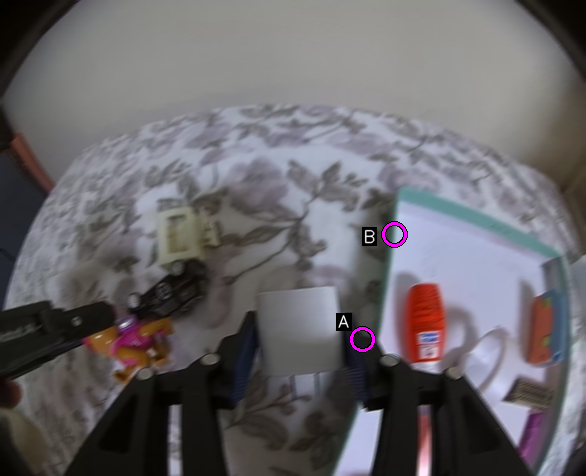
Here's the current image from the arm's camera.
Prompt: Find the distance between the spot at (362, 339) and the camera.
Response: 0.091 m

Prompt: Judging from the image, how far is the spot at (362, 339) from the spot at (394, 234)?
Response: 0.080 m

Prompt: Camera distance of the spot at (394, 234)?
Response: 0.141 m

